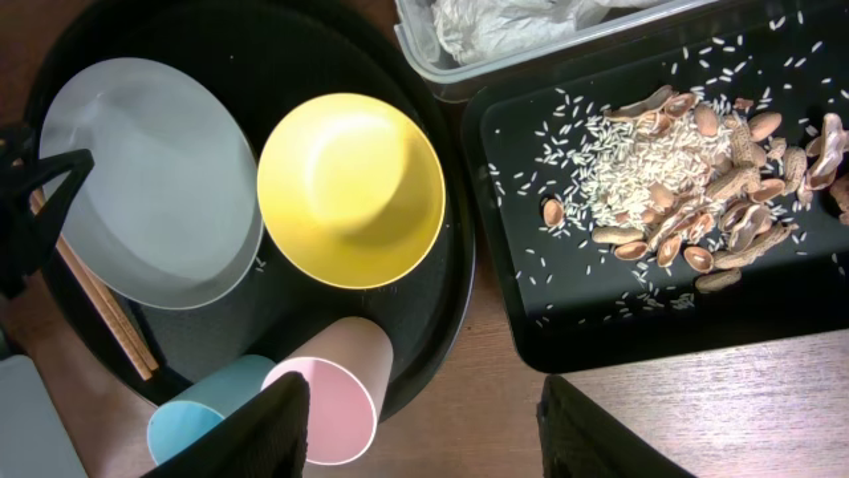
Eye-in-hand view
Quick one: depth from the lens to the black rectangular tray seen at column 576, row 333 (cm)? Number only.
31
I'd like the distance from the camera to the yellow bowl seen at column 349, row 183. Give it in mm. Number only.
304
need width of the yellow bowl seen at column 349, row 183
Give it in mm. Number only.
125
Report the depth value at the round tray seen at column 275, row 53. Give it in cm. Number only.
30
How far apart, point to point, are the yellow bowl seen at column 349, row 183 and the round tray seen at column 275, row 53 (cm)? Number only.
10
